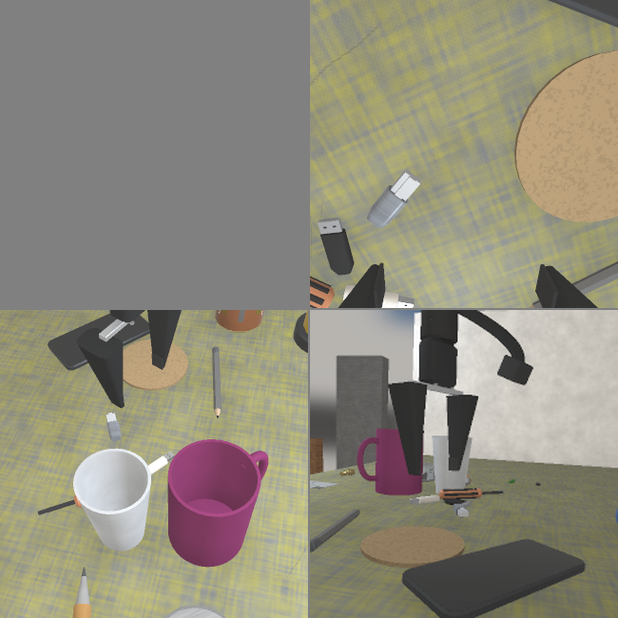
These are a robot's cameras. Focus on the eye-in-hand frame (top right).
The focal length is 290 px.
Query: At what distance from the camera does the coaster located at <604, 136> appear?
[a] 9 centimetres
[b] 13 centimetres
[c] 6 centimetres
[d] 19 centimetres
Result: d
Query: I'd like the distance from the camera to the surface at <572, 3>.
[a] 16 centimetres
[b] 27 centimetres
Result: a
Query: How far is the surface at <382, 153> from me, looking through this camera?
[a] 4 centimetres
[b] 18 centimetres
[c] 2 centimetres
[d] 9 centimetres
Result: b
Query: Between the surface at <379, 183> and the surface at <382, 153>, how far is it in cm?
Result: 2 centimetres
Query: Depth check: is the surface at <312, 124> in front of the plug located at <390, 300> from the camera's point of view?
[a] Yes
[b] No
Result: a
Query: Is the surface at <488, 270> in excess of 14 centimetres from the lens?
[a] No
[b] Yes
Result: b
